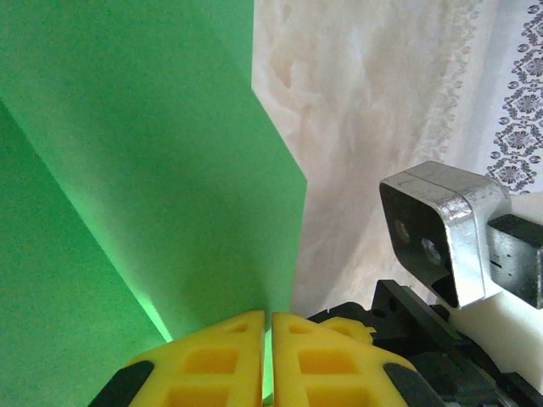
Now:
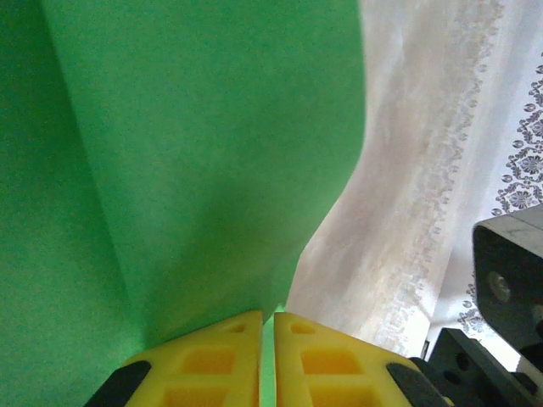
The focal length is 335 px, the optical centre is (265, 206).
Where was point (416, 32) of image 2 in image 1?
[375, 49]
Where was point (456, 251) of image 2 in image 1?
hidden
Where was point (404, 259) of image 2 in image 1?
[383, 259]
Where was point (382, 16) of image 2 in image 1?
[338, 36]
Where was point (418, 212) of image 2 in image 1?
hidden
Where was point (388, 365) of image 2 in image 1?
on the gripper
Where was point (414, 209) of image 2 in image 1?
hidden
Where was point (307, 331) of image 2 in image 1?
on the gripper
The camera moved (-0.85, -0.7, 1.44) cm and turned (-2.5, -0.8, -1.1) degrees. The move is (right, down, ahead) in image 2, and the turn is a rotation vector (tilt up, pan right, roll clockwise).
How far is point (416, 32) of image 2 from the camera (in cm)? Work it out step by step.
Same point in image 1: (375, 49)
Lens distortion: small
With the camera's turn undone = (375, 49) rotated by (2.5, 0.8, 1.1) degrees = (386, 32)
Parallax in x = 386 - 416 = -30 px
Pixels from centre = 386 - 265 = 121 px
Depth = (focal length · move right - pixels from centre · move ahead) / parallax = (335 · (-0.85) - 121 · 1.44) / (-30) = (-284.75 - 174.24) / (-30) = -458.99 / (-30) = 15.3 cm
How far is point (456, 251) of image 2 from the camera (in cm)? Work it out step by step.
Same point in image 1: hidden, so can't triangulate
Depth ≈ 62.2 cm
